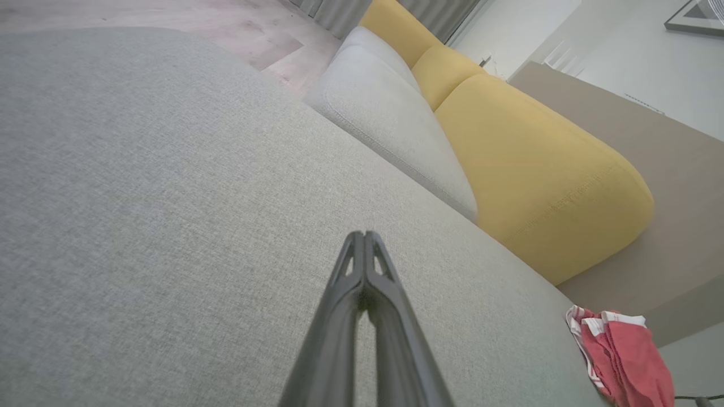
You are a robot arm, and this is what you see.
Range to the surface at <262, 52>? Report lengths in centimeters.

147.9

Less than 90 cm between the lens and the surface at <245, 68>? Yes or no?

yes

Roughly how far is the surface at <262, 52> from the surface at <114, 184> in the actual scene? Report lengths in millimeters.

1621

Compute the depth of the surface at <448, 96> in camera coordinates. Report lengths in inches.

61.1

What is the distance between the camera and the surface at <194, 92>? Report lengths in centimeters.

27.3

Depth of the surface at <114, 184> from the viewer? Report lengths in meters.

0.166

